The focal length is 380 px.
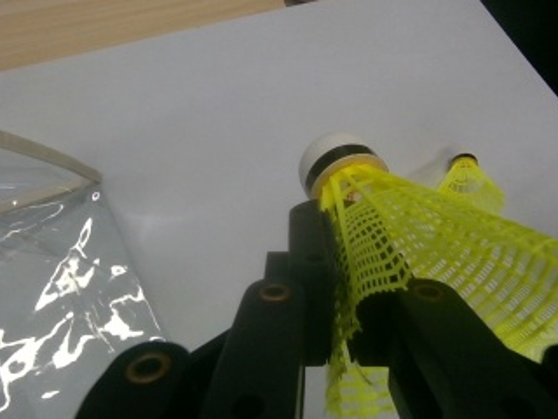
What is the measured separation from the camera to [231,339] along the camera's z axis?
0.200ft

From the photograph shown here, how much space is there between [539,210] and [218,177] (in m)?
0.36

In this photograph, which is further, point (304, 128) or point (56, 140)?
point (304, 128)

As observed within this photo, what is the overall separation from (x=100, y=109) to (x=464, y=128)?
386mm

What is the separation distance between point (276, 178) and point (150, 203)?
4.45 inches

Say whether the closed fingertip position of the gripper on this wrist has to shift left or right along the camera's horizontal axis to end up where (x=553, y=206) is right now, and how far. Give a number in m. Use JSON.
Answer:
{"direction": "right", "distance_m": 0.302}

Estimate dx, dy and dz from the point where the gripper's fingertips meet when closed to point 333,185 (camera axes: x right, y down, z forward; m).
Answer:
(0.002, -0.015, -0.001)

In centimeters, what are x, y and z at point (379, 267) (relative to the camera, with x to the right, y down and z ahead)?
(2.1, 1.2, 8.0)

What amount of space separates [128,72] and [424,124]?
0.31m

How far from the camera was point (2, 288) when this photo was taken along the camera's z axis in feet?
0.91

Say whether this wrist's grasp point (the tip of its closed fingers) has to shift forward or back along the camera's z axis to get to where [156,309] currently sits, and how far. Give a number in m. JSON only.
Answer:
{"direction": "forward", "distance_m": 0.181}

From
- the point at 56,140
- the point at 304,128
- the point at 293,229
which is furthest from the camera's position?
the point at 304,128

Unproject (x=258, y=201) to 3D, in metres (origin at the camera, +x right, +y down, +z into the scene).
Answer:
(-0.018, -0.007, 0.344)

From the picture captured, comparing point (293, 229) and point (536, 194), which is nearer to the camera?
point (293, 229)

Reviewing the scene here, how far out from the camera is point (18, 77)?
0.33 m

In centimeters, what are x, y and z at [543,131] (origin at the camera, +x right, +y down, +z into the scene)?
(33.2, -9.7, 45.9)

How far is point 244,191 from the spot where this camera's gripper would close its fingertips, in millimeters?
237

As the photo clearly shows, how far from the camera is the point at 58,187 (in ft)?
0.99

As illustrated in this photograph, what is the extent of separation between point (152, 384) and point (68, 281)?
0.27 meters

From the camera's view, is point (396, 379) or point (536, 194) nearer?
point (396, 379)

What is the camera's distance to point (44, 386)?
261mm

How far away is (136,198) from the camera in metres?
0.32

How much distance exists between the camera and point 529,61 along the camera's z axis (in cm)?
50.6

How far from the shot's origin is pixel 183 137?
0.35m

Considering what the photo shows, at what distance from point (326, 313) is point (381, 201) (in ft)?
0.11

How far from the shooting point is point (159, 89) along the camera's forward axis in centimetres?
36.0

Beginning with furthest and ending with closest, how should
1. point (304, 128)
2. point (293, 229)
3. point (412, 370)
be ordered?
point (304, 128) → point (293, 229) → point (412, 370)
